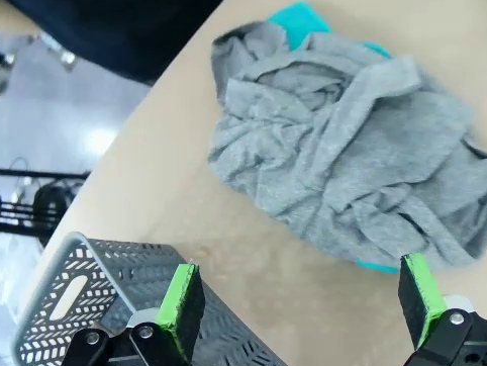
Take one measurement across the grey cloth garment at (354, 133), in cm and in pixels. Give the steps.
Real size ≈ 16.7 cm
Edges: (320, 248), (379, 53)
Size in pixels = sqrt((379 - 320)^2 + (248 - 53)^2) = 204 px
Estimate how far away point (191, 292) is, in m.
0.119
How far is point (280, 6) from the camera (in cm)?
38.4
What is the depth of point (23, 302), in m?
0.451
